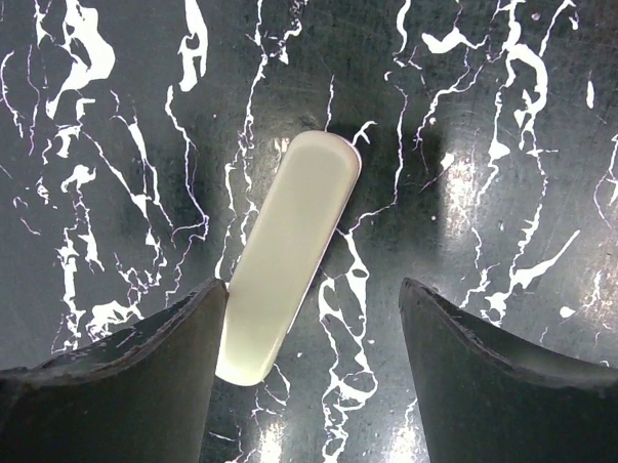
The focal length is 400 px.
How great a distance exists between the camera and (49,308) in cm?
23.6

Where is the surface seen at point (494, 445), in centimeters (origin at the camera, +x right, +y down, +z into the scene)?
(3.3, 3.8, 7.0)

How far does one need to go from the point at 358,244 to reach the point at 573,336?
11.1 cm

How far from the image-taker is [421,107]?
0.558 feet

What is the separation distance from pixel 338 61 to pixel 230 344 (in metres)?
0.12

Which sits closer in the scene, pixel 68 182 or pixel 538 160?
pixel 538 160

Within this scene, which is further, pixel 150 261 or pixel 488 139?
pixel 150 261

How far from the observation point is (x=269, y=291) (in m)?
0.15

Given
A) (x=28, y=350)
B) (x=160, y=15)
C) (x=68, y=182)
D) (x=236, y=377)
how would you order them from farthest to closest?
1. (x=28, y=350)
2. (x=68, y=182)
3. (x=160, y=15)
4. (x=236, y=377)

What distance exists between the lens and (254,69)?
17.9cm

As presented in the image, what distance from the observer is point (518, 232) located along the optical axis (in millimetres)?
176

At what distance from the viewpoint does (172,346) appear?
0.306ft

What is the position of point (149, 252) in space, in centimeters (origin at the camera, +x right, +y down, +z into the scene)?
(-8.4, 1.1, 21.3)

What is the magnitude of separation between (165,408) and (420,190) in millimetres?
135

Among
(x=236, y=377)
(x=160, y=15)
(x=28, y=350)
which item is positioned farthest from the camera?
(x=28, y=350)

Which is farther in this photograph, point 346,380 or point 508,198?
point 346,380

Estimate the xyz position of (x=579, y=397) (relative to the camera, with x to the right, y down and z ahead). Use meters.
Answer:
(0.033, 0.020, 0.047)

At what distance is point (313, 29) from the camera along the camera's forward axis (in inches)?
6.69

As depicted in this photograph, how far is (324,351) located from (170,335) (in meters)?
0.13

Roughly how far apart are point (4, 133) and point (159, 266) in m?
0.10

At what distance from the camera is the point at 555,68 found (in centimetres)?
15.7

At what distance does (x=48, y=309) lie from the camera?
0.775 feet

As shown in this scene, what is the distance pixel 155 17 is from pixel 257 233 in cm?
11.2
